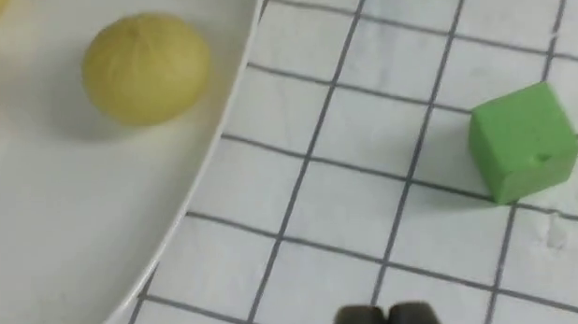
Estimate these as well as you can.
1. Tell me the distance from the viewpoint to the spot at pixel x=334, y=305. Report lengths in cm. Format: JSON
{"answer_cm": 35.9}
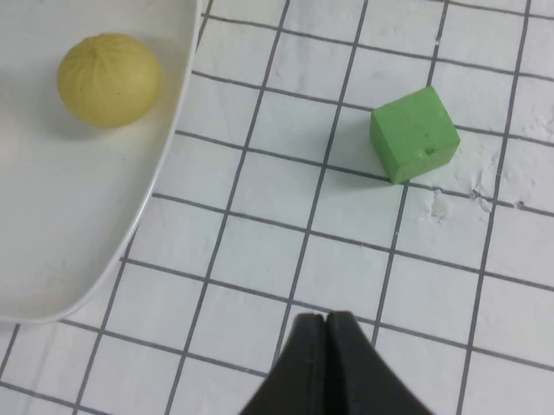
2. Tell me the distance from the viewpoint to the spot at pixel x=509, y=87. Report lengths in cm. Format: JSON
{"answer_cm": 30.2}
